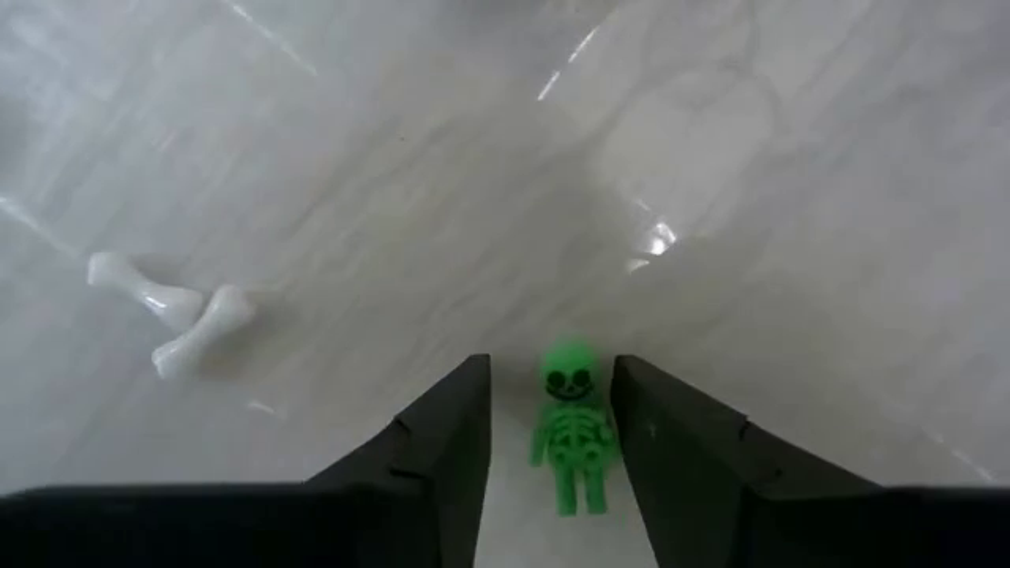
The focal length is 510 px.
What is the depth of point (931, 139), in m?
0.097
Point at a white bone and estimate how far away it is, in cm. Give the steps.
Position in the image: (174, 302)
Edges: (89, 264), (198, 317)
Span in the image = √((198 − 89)² + (317 − 264)²) = 121 px
True span ≈ 2.7 cm
Depth = focal length × true span ÷ span in the image = 510 × 2.7 ÷ 121 = 11.4 cm
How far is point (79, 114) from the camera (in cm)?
10.8
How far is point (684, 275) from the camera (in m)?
0.102
